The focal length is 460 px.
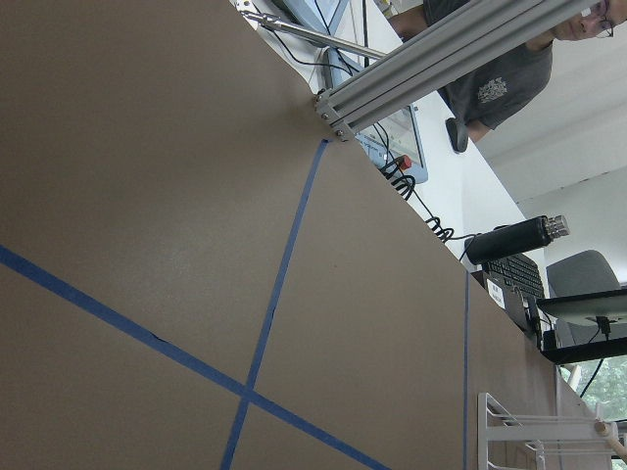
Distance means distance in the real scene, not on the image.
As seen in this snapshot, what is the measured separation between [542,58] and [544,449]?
4.039 ft

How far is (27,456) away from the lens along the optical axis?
26.4 cm

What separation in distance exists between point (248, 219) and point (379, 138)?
51.5cm

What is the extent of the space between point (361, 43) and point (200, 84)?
66.9 centimetres

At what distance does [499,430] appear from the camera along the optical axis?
66.3 centimetres

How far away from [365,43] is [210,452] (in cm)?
93.5

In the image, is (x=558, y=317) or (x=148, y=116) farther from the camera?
(x=558, y=317)

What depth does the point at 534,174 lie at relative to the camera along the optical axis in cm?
233.7

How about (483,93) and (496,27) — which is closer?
(496,27)

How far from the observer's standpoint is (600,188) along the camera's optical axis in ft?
6.988

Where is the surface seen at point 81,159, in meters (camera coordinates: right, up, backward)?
(-0.176, 0.059, -0.345)

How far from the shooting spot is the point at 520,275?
1325mm

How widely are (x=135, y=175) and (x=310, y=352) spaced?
0.238 meters

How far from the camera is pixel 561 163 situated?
2.266 meters

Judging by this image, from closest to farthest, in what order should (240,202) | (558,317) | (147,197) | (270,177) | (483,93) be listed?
1. (147,197)
2. (240,202)
3. (270,177)
4. (558,317)
5. (483,93)

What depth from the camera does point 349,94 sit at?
572 mm

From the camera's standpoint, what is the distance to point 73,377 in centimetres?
29.5

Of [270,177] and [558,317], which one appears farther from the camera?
[558,317]

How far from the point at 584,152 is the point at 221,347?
2.350 metres

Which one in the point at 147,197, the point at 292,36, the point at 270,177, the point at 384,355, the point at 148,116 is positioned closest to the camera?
the point at 147,197

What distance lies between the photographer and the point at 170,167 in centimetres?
40.4

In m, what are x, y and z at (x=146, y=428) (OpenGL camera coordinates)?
(-0.118, -0.134, -0.320)

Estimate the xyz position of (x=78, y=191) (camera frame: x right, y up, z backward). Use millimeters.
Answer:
(-173, 34, -335)
